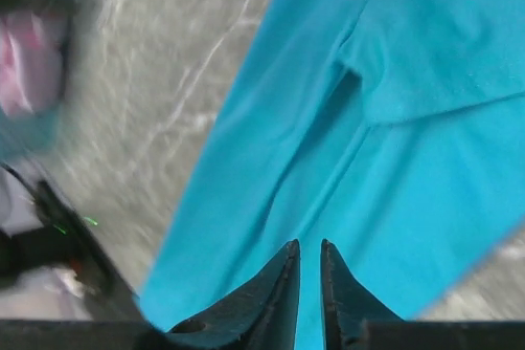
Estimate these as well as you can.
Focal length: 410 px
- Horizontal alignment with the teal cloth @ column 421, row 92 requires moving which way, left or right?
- Right
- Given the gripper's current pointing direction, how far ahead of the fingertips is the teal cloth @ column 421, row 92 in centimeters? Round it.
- 11 cm
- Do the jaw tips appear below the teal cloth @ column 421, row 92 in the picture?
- Yes
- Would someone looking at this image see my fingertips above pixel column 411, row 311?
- Yes
